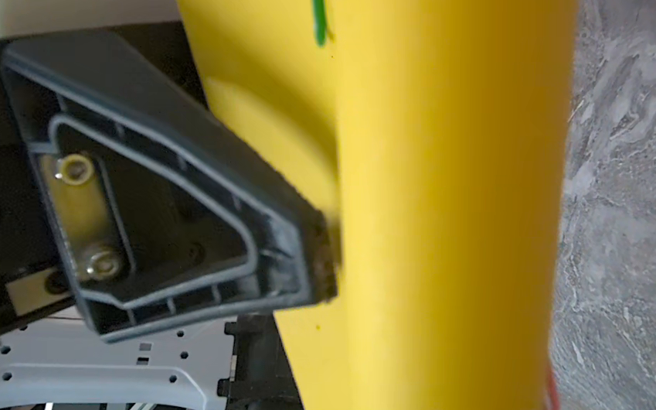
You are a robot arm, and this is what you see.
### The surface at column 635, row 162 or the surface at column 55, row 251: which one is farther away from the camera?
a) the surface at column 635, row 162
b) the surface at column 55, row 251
a

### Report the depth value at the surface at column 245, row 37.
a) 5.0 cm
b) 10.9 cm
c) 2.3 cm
b

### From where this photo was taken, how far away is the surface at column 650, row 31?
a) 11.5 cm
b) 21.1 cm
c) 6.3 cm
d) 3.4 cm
b

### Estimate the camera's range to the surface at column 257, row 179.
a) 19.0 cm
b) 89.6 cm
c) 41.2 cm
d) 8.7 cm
d

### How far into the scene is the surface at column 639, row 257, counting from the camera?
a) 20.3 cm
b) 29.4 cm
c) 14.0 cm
a

